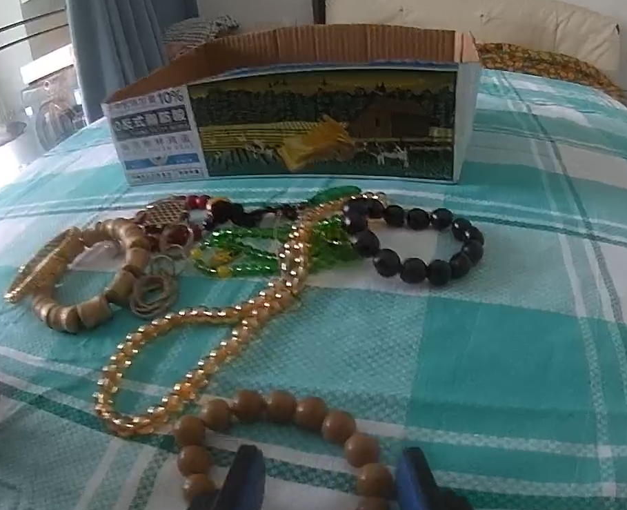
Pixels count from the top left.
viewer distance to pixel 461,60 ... 38 centimeters
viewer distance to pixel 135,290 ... 20 centimeters
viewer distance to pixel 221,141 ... 31 centimeters
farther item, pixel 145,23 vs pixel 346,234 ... Pixel 145,23
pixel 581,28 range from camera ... 178 centimeters
